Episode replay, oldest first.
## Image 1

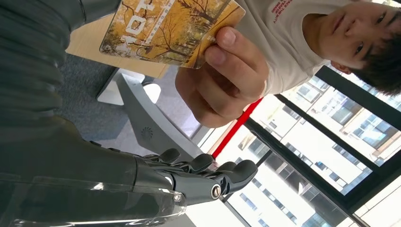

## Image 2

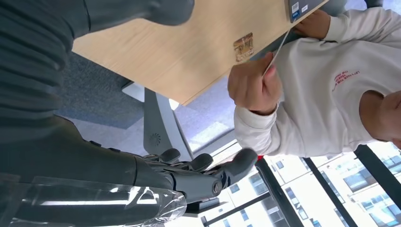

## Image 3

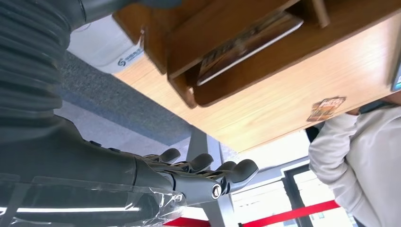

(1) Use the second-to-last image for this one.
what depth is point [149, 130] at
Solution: Approximately 1.39 meters.
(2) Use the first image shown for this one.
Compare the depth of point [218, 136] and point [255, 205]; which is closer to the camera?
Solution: I'd say point [255, 205].
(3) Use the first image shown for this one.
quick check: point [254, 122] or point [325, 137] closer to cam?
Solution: The closer one is point [325, 137].
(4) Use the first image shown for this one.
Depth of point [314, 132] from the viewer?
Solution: The camera is 3.35 meters from point [314, 132].
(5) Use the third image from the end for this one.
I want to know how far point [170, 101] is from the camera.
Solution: It's roughly 2.46 meters from the lens.
